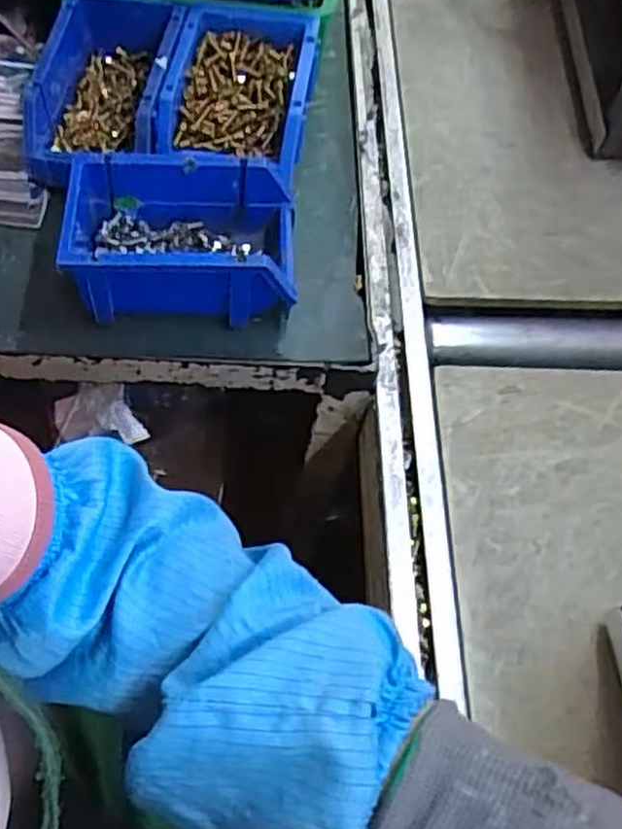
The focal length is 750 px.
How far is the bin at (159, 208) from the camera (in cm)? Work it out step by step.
Edges: (58, 239), (293, 239)
Physical size ≈ 17.1 cm
Size in the image = 293 - 58 = 235 px
Depth = focal length × physical size / size in the image = 750 × 17.1 / 235 = 54.6 cm
